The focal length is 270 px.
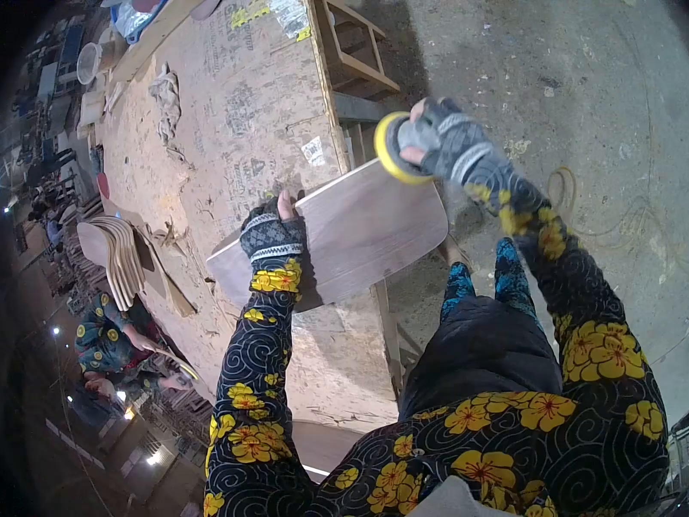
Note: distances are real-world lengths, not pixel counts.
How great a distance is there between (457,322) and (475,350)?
0.650ft

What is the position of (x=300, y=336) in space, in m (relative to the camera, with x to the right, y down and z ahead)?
(-0.104, 0.178, 0.588)

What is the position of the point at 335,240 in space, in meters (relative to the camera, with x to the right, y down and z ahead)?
(-0.014, -0.028, 0.406)

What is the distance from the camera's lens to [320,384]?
0.665 meters

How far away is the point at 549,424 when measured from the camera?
137 millimetres

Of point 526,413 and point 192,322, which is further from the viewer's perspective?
point 192,322

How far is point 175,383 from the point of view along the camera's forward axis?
1037 millimetres

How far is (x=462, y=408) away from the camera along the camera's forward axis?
0.823 feet

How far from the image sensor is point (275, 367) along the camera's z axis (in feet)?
1.124

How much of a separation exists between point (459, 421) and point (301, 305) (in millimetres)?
331

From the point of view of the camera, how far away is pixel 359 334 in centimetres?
51.4

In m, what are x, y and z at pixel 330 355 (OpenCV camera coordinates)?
(-0.034, 0.223, 0.585)

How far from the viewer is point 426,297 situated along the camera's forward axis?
133.4 cm

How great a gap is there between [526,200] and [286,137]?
1.134 feet

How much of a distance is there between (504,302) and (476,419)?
0.569 metres

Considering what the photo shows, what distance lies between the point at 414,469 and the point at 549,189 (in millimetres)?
1146

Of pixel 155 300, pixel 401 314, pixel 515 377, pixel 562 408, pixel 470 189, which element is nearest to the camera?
pixel 562 408

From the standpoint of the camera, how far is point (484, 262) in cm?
112.8

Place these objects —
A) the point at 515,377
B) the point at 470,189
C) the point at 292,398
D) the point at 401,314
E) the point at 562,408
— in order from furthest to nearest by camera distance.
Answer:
the point at 401,314 > the point at 292,398 > the point at 515,377 > the point at 470,189 > the point at 562,408

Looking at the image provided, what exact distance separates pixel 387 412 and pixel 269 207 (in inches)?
23.33

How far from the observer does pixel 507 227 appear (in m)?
0.285

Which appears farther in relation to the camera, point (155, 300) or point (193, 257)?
point (155, 300)

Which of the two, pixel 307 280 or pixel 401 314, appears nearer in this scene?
pixel 307 280
